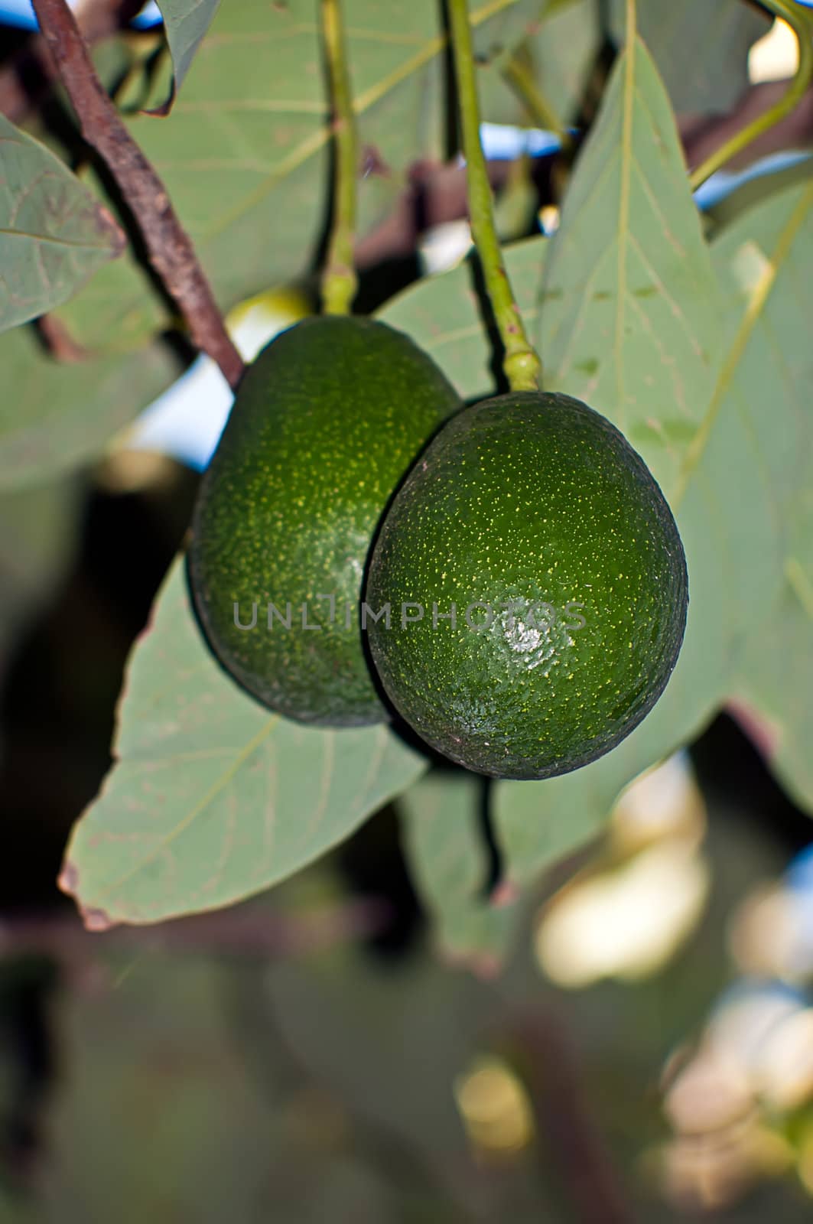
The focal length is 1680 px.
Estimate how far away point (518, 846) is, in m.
0.46
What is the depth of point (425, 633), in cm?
35.6
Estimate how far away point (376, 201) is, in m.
0.52
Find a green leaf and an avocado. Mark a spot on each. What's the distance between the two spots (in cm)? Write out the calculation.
Green leaf: pixel (632, 275), depth ≈ 40.4 cm
Avocado: pixel (310, 511), depth ≈ 39.5 cm
Offset across the image ≈ 9.6 cm
Depth offset = 40.4 - 39.5 = 0.9 cm
Distance = √(offset across the image² + depth offset²) = √(9.6² + 0.9²) = 9.6 cm
